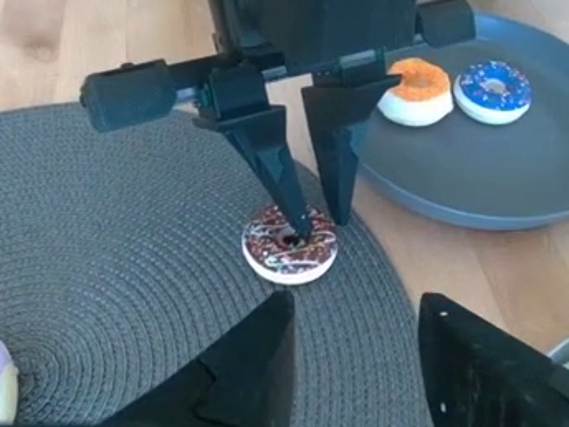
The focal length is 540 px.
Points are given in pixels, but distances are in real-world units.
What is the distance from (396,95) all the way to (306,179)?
0.256 ft

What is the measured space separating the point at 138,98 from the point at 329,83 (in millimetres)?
94

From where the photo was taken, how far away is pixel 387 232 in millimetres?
296

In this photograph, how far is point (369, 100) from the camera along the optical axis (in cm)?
24.9

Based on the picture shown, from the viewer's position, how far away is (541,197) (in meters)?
0.306

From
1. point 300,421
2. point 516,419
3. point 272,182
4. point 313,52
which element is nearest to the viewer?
point 516,419

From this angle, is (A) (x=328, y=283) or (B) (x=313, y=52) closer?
(B) (x=313, y=52)

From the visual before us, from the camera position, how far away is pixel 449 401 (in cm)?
8.5

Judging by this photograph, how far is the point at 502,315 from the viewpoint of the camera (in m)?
0.263

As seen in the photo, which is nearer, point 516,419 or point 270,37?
point 516,419

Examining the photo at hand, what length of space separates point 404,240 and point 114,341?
0.157 m

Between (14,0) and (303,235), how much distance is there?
332mm

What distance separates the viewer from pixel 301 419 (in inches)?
9.10

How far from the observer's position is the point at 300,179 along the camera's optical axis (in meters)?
0.320

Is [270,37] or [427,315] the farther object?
[270,37]

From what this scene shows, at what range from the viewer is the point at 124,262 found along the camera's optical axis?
0.930ft

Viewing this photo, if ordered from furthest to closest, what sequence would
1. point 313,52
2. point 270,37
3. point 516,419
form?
1. point 270,37
2. point 313,52
3. point 516,419

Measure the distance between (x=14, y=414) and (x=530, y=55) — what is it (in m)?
0.383

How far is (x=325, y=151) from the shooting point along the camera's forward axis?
27.3cm

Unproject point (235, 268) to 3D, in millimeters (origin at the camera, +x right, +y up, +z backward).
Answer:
(-25, -29, -281)

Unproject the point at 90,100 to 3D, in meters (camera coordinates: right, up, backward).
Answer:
(-0.072, 0.042, -0.205)

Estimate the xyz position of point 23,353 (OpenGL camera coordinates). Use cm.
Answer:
(-12.1, -6.5, -25.2)
